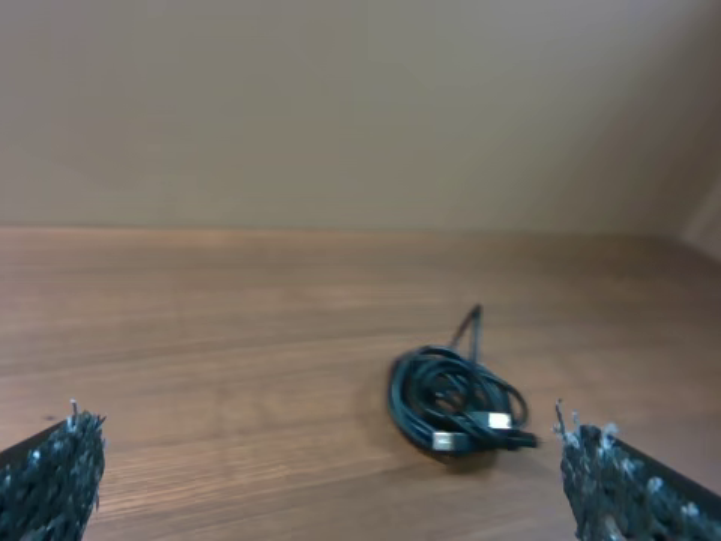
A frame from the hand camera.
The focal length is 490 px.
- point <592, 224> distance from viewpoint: 88.9 centimeters
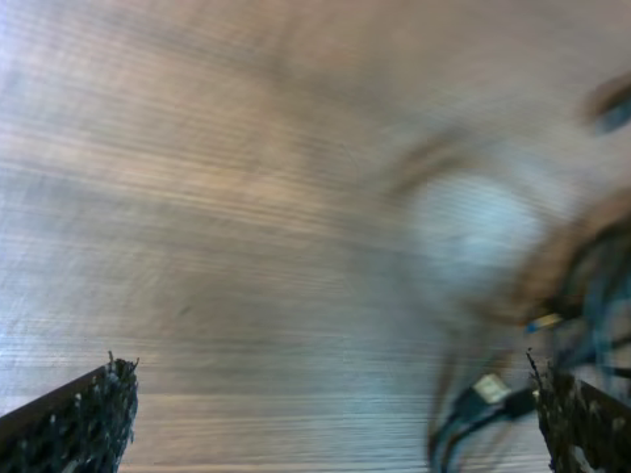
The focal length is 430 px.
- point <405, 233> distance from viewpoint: 19.3 centimeters
